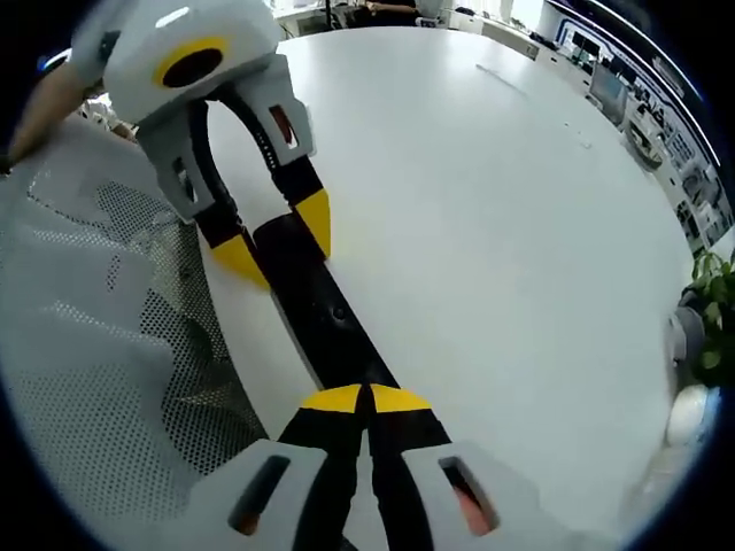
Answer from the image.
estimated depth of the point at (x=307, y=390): 5 inches.
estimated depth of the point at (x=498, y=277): 6 inches.
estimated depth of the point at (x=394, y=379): 5 inches.
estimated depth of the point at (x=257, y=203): 7 inches.
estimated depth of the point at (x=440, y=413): 5 inches.
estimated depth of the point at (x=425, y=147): 8 inches.
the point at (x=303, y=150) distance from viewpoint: 5 inches.
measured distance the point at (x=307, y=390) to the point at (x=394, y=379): 2 inches.
